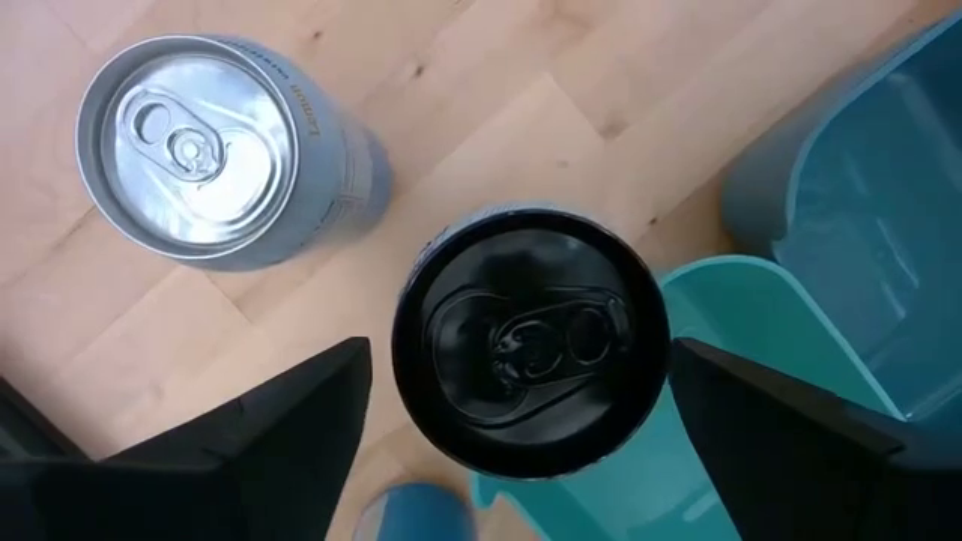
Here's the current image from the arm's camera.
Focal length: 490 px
> Suppose the image is mirrored so that its left and right trade places. Is the silver can at (197, 143) then on the right or left side?
A) right B) left
A
> With the photo rotated by two full turns, is the silver can at (197, 143) to the right or left of the black-topped soda can at (529, 344)?
A) left B) right
A
